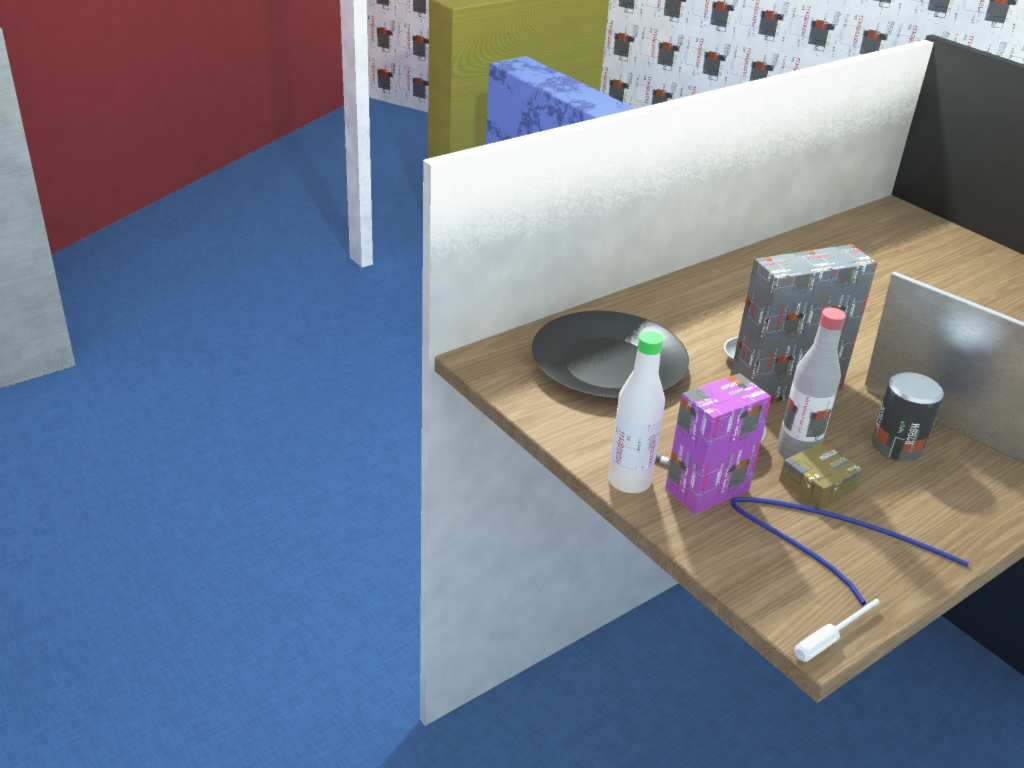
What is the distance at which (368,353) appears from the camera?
10.918 feet

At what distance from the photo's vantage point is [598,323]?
69.77 inches

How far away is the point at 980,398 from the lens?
1541mm

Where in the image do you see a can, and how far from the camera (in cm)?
[906,416], 148.8 cm

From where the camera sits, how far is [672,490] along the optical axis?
1445 mm

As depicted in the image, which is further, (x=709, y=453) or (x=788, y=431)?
(x=788, y=431)

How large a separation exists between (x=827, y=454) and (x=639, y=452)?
0.277 m

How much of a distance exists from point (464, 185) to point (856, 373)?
69.7 centimetres

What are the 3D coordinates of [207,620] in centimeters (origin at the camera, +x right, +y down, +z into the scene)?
(-68.6, 53.3, 241.2)

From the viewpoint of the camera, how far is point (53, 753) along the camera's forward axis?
2.112 meters

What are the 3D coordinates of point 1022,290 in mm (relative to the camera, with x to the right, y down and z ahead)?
(942, -172, 1974)

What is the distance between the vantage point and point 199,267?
3.708 m

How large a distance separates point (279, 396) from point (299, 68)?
2.086 meters

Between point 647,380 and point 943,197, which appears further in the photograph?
point 943,197

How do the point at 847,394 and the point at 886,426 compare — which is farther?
the point at 847,394

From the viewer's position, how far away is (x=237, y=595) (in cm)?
247.8

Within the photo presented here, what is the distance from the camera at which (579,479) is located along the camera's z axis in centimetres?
146.5

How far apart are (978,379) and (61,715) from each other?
1848 mm
